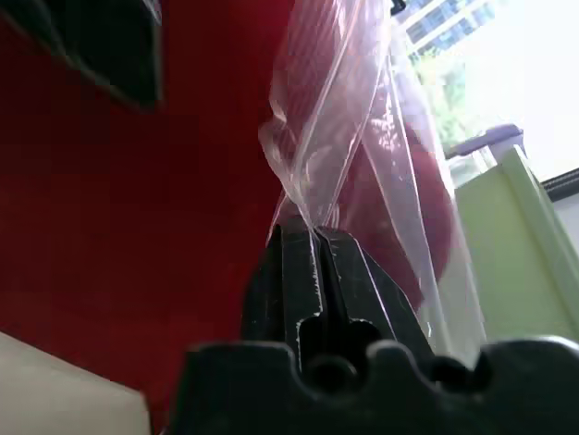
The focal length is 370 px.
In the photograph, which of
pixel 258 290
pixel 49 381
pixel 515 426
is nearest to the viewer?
pixel 515 426

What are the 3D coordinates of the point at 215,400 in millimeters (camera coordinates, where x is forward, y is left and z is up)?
(41, 8, -21)

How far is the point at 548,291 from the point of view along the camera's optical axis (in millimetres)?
231

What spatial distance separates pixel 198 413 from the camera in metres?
0.04

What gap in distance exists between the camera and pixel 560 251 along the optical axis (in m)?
0.23

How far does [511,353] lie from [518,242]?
0.787 ft

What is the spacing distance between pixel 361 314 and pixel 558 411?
1.13 inches

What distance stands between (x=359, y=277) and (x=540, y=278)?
225mm

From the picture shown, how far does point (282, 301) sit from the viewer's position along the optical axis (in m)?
0.06

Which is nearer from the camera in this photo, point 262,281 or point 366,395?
point 366,395

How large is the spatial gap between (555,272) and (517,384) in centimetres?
23.8

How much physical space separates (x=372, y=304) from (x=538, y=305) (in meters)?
0.23

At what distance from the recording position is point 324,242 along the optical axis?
7.8cm

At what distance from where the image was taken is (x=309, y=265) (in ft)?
0.23

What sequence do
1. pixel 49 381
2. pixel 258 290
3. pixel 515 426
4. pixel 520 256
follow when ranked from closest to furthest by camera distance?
pixel 515 426
pixel 258 290
pixel 49 381
pixel 520 256

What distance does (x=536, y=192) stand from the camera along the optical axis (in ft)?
0.81

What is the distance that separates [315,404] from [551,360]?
0.03m

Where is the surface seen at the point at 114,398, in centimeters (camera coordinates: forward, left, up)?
(13.3, 6.5, -6.7)

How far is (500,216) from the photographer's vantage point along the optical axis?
0.26 metres

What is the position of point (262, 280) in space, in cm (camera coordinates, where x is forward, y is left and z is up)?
(6.8, 0.5, -1.2)

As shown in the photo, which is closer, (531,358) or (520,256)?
(531,358)

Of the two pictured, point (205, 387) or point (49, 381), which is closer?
point (205, 387)

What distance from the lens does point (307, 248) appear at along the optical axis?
0.07 meters
